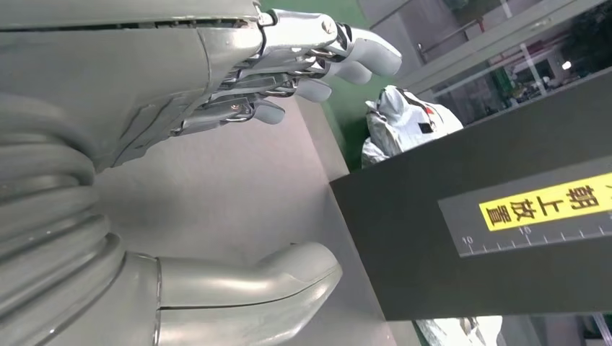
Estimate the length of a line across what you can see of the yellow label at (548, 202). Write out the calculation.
Physical size ≈ 2.3 cm
Edge pixels: (545, 188), (552, 220)
Size in pixels = √((552 - 545)² + (220 - 188)²) = 33 px
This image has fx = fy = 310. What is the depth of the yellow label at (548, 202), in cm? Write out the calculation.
Distance = focal length · physical size / size in pixels = 310 · 2.3 / 33 = 21.6 cm
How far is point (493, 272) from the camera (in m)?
0.249
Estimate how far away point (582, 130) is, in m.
0.199
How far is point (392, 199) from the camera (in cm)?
28.8
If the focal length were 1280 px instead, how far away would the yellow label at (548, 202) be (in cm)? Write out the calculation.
Distance = focal length · physical size / size in pixels = 1280 · 2.3 / 33 = 89.2 cm
